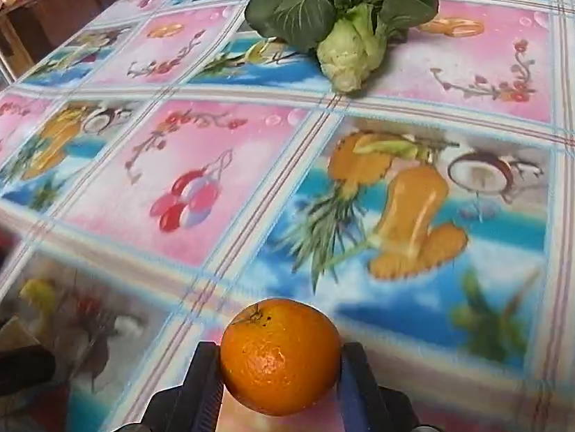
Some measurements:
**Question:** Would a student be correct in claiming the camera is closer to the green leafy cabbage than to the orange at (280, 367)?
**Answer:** no

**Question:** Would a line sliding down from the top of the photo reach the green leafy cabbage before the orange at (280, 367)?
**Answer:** yes

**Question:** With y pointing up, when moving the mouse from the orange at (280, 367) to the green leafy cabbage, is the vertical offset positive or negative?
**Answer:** positive

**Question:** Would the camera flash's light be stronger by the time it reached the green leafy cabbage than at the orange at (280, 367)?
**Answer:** no

